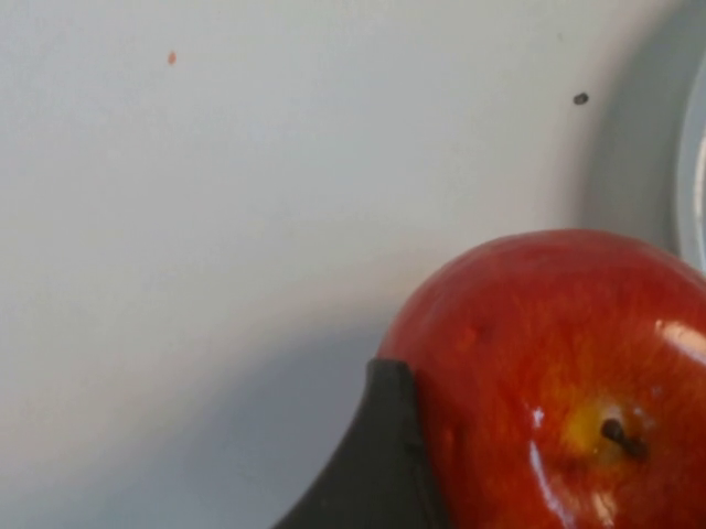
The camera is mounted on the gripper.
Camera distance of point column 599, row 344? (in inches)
approx. 3.6 inches
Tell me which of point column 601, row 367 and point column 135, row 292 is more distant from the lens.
point column 135, row 292
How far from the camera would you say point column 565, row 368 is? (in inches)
approx. 3.6 inches
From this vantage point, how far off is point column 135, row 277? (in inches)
approx. 7.7 inches
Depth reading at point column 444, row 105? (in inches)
approx. 7.5 inches
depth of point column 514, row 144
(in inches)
approx. 7.4 inches
